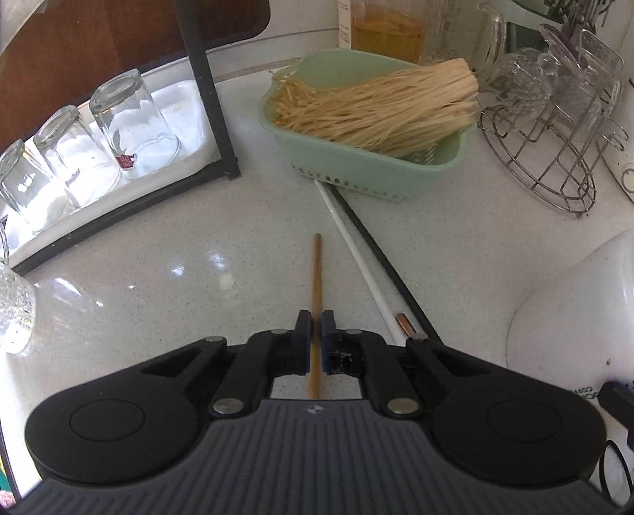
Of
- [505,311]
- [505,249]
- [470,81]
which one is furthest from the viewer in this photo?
[505,249]

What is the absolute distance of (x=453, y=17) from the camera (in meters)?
0.225

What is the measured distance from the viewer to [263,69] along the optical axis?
12.52 inches

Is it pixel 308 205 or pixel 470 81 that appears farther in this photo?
pixel 308 205

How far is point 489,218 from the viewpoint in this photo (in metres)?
0.212

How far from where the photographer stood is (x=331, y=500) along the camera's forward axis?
36mm

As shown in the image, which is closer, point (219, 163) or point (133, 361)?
point (133, 361)

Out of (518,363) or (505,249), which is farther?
(505,249)

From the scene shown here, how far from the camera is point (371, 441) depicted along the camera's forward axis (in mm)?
50

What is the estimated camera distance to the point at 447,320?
0.176m

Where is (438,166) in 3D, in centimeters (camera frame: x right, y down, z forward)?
(6.8, -4.6, 15.1)

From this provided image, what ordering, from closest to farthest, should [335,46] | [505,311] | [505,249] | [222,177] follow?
[505,311] → [505,249] → [222,177] → [335,46]

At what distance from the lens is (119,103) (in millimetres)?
171

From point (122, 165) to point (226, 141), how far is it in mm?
102

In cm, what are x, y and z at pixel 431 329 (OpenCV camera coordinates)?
(7.1, 5.0, 16.9)

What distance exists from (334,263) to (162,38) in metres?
0.229

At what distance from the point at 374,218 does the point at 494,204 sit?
0.367 ft

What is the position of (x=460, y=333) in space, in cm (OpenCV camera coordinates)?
(9.3, 5.5, 17.1)

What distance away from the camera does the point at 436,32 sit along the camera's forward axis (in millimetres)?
251

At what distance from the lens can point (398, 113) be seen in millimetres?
174

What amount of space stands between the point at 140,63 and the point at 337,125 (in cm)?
17.8

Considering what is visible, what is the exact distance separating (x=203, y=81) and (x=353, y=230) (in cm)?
14.1

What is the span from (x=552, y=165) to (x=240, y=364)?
350 mm
